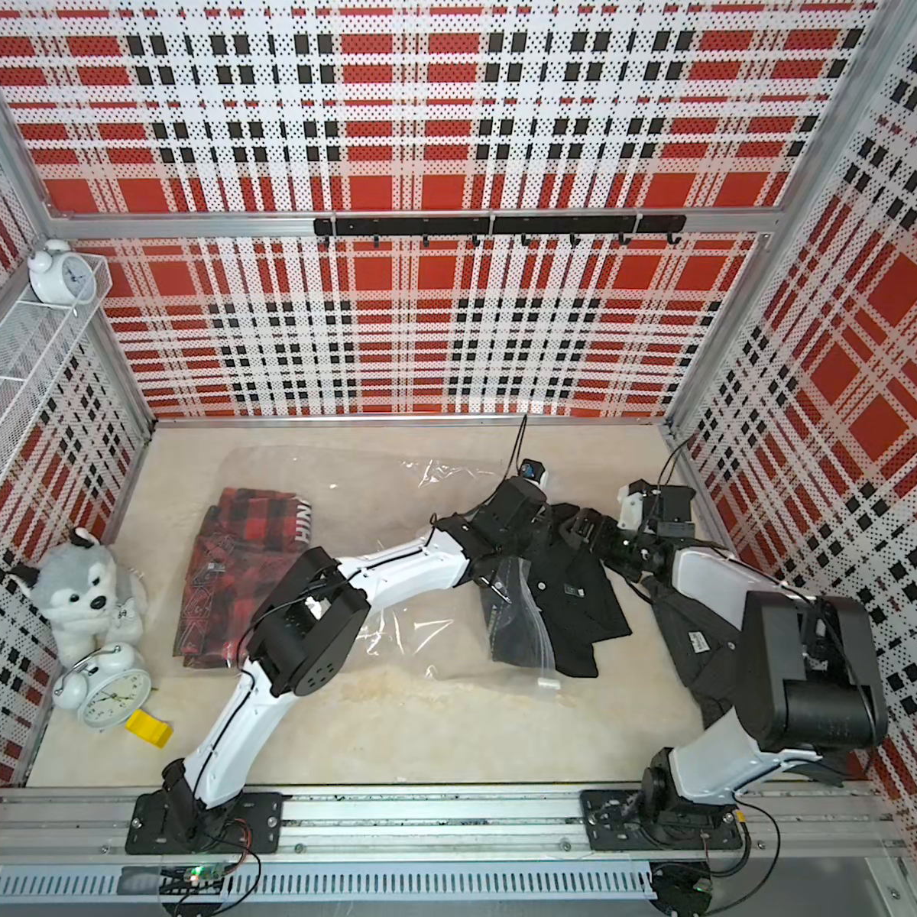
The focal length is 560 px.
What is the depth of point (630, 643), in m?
0.914
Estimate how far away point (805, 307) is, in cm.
89.9
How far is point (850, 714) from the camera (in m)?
0.455
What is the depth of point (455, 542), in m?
0.695
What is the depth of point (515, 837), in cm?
74.2
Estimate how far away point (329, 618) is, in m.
0.544
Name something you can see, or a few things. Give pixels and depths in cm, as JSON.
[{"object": "green circuit board", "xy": [211, 874], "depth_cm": 70.0}, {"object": "white alarm clock on shelf", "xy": [58, 274], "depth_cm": 81.3}, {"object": "grey white husky plush", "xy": [91, 601], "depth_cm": 78.2}, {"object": "yellow small block", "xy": [145, 726], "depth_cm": 81.5}, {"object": "aluminium base rail", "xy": [341, 847], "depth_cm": 74.2}]
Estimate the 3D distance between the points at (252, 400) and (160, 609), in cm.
51.0
